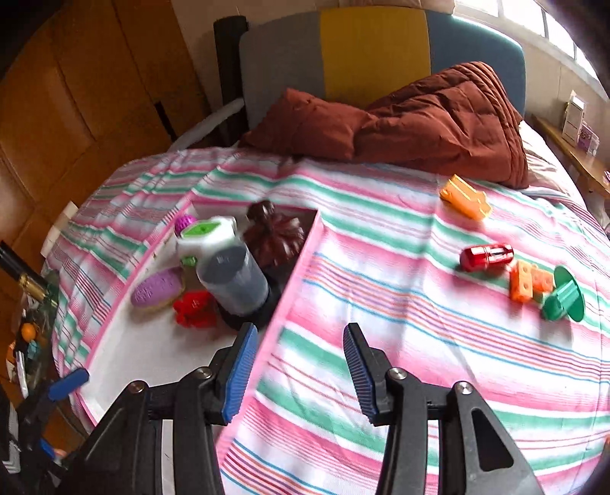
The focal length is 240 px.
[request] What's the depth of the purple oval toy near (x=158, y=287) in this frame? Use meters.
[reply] Approximately 0.207 m.
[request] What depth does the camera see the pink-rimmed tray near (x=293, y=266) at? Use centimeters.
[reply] Estimated at 19.4 cm.
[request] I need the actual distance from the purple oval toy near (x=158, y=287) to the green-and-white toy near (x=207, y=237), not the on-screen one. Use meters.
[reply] It comes to 0.077 m.
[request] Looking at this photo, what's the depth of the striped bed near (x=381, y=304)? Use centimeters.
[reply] Maybe 19.4 cm.
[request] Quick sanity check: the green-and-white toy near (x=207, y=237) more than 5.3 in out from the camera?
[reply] Yes.
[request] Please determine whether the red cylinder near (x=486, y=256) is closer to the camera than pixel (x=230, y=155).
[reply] Yes.
